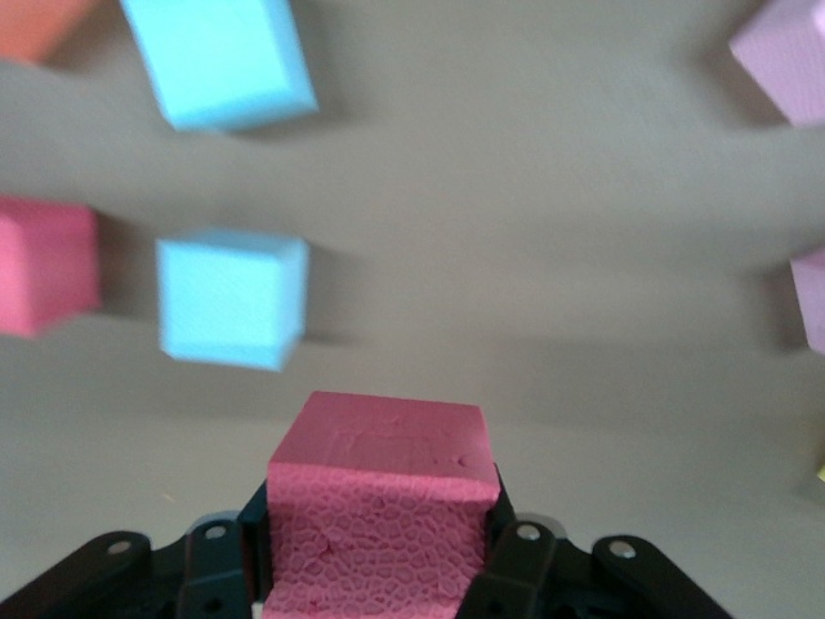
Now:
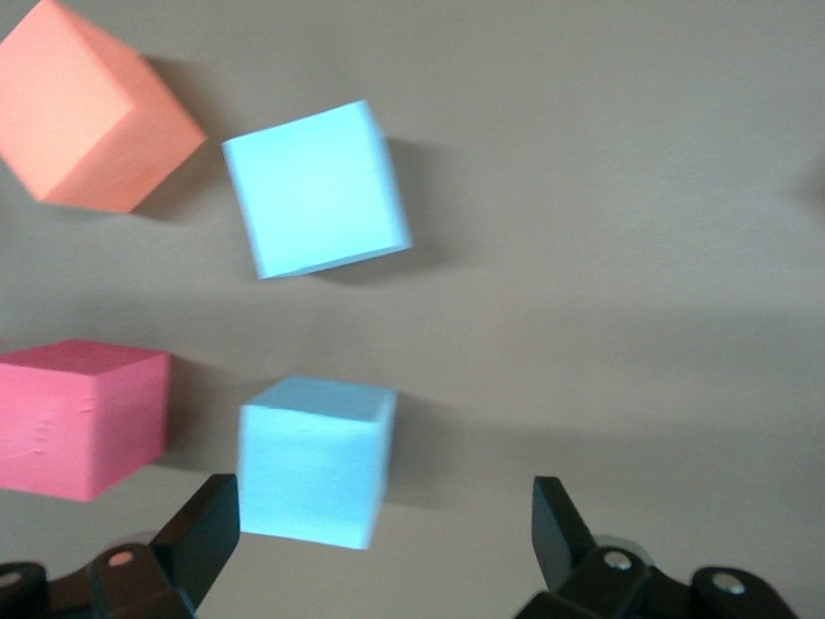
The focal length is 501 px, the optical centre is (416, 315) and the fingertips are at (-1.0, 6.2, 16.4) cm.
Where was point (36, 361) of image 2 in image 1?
out of view
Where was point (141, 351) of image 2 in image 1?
[64, 204]
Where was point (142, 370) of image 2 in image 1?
[66, 221]
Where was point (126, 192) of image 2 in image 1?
[22, 37]
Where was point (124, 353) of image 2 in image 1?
[48, 206]
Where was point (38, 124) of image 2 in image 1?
out of view
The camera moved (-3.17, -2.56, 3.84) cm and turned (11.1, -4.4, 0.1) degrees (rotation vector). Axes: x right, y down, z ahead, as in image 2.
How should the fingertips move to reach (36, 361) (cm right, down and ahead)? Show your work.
Match in image 1: out of view, so can't triangulate
Estimated depth ~ 23.9 cm
Right of the camera ~ -18.3 cm
Down from the camera ~ 2.3 cm
From the fingertips = (right, down, depth) - fingertips = (-18.3, 2.3, 23.9) - (-1.0, 6.2, 16.4) = (-17.3, -3.9, 7.5) cm
Between the fingers? no
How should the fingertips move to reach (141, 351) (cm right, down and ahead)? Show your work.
Match in image 1: (64, 204)
Lens distortion: small
Corrected for the turn = (64, 204) rotated by (-11.1, 4.4, -0.1) degrees = (126, 306)
Parallax in y = 306 - 351 = -45 px
Pixels from centre = 306 - 315 = -9 px
Depth = (focal length * move down - pixels from centre * move ahead) / parallax = (501 * (-2.56) - (-9) * 3.84) / (-45) = (-1282.56 - (-34.56)) / (-45) = -1248 / (-45) = 27.7 cm
Right of the camera = (x - centre x) * depth / focal length = (141 - 416) * 27.7 / 501 = -15.2 cm
Down from the camera = (y - centre y) * depth / focal length = (351 - 315) * 27.7 / 501 = 2.0 cm
From the fingertips = (right, down, depth) - fingertips = (-15.2, 2.0, 27.7) - (-1.0, 6.2, 16.4) = (-14.2, -4.2, 11.3) cm
Between the fingers? no
